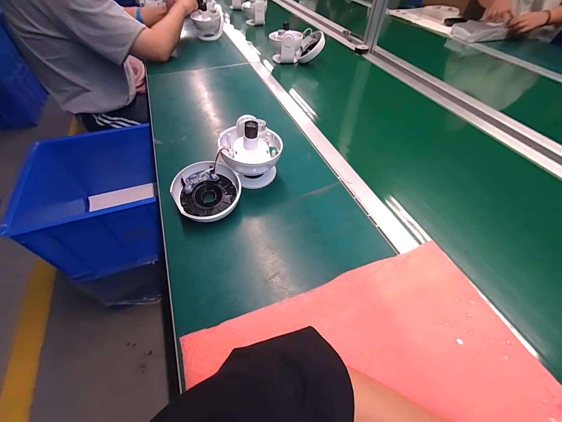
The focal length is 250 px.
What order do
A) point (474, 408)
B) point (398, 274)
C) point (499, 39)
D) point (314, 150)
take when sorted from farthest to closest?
point (499, 39) → point (314, 150) → point (398, 274) → point (474, 408)

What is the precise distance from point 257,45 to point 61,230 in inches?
47.05

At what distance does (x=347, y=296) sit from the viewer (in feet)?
1.135

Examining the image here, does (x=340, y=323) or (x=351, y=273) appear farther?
(x=351, y=273)

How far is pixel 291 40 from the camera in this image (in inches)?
32.76

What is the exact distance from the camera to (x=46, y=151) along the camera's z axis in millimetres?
775

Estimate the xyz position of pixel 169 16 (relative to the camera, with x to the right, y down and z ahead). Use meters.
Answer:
(-0.397, -0.692, 0.885)

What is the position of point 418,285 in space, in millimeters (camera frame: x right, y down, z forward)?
(196, 107, 355)

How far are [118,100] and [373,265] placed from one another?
1.089 m

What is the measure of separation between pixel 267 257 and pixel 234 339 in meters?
0.128

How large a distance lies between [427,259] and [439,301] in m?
0.064

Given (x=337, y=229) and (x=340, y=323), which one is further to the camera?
(x=337, y=229)

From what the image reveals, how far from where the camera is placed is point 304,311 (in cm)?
33.3

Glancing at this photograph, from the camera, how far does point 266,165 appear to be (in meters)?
0.451

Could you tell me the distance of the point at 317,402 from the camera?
0.224 metres

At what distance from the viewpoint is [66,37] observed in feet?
2.602

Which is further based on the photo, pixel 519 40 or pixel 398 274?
pixel 519 40

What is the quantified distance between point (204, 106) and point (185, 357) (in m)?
0.682

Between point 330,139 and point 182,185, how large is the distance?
1018 mm

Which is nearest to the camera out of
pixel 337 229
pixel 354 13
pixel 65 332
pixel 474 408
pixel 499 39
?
pixel 474 408

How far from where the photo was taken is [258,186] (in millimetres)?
493

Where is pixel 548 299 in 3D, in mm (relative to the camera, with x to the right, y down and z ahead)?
(692, 228, 642)

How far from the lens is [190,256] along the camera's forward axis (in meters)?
0.387
